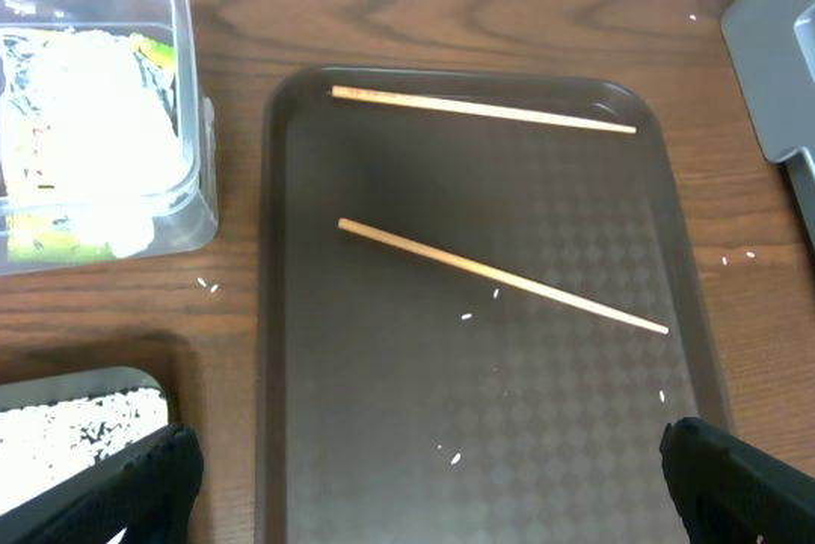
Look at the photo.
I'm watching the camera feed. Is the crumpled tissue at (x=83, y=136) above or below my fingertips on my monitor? above
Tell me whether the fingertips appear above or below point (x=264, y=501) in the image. above
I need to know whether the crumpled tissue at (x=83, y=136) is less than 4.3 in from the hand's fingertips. no
